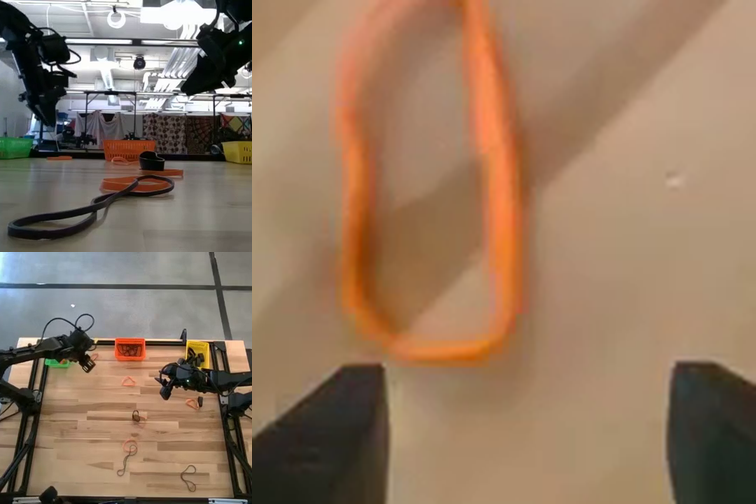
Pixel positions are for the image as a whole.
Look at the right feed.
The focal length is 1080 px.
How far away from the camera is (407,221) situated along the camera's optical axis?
20.2 cm

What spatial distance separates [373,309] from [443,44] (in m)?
0.05

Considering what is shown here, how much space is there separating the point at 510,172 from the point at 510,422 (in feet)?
0.15

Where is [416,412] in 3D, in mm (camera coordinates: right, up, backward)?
(-16, -29, -199)

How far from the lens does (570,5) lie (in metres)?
0.20

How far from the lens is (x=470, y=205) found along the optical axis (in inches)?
7.91

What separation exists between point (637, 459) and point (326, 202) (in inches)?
2.91

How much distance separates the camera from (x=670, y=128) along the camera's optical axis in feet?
0.66

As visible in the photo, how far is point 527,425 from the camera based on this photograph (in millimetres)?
197

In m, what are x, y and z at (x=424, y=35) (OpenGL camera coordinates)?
(-0.016, 0.041, -0.205)

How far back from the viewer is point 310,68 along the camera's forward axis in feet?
0.68

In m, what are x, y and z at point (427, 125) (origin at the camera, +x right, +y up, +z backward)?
(-0.015, 0.024, -0.203)

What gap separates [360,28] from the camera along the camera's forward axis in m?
0.21

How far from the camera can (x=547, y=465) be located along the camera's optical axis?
196mm

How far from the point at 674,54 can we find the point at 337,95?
0.06m

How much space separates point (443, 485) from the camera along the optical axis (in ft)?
0.65
